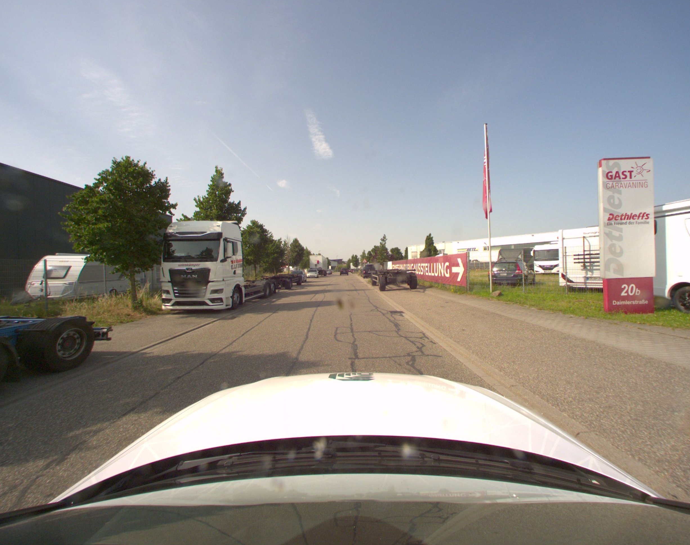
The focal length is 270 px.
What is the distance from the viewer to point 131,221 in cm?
1036

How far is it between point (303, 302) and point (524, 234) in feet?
225

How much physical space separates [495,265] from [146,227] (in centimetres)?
1506

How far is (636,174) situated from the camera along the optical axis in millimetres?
6935

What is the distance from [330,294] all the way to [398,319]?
8.96 metres

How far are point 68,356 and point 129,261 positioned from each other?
20.2 feet

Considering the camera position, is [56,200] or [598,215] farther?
[56,200]

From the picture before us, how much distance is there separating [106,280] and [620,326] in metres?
21.1

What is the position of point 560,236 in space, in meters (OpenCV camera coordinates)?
(9.23, -1.53, 11.64)

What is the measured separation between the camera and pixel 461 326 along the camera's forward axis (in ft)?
22.0

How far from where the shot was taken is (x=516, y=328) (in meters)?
6.15

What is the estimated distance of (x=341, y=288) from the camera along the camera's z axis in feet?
69.7

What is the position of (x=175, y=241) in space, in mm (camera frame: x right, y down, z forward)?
(-6560, -1165, 10624)

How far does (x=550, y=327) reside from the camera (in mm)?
6013

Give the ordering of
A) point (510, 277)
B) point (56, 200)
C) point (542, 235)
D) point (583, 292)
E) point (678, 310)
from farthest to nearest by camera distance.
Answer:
1. point (542, 235)
2. point (56, 200)
3. point (510, 277)
4. point (583, 292)
5. point (678, 310)

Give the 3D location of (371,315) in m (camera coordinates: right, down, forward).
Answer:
(0.87, 1.42, 9.14)

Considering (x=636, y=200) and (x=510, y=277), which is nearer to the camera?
(x=636, y=200)

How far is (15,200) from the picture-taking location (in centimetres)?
1793

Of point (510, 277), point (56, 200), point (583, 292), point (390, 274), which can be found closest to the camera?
point (583, 292)

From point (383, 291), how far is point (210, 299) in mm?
10271

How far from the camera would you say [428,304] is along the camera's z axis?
10735 mm

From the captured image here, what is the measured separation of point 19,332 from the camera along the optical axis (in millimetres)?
4381

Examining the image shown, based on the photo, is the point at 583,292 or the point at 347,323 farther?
the point at 583,292
